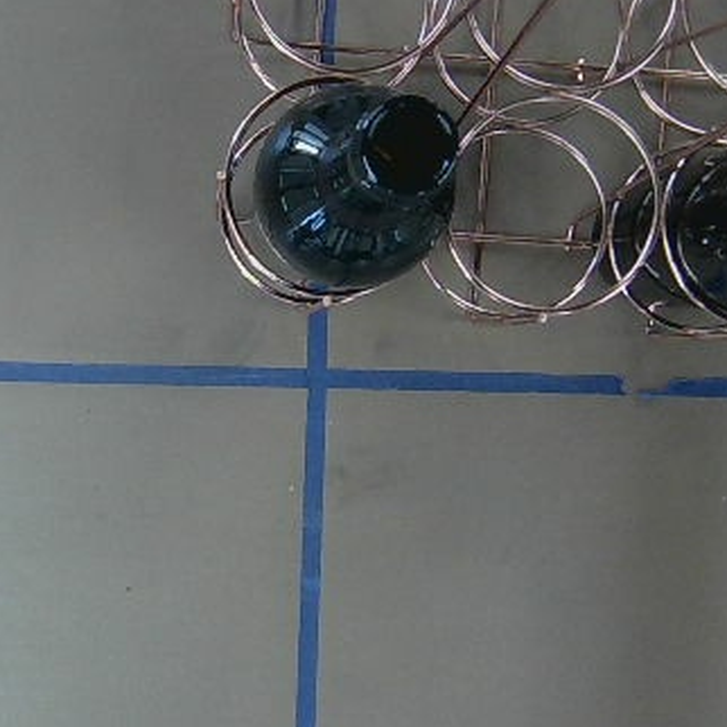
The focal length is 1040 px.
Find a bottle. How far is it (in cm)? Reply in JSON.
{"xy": [357, 163], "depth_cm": 27.5}
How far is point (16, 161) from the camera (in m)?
0.53
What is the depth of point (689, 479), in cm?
52.7
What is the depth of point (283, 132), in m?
0.36
